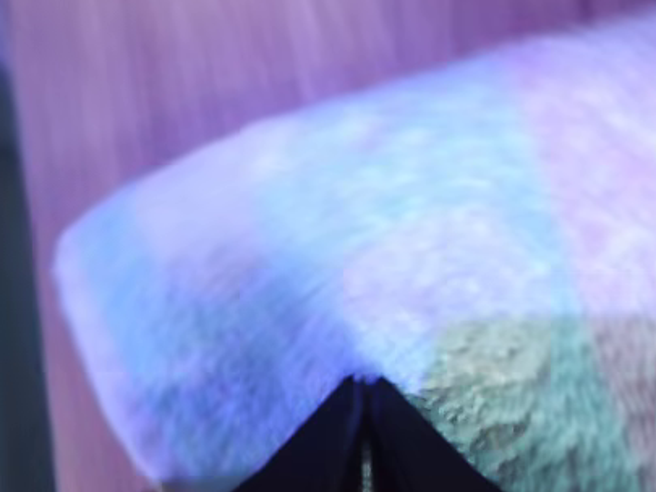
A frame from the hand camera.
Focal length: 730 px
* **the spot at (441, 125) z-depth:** 13.0 centimetres
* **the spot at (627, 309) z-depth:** 12.0 centimetres
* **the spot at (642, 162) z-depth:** 12.1 centimetres
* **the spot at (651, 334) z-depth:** 11.9 centimetres
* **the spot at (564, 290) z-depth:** 12.2 centimetres
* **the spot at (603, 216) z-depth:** 12.2 centimetres
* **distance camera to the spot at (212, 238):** 13.7 centimetres
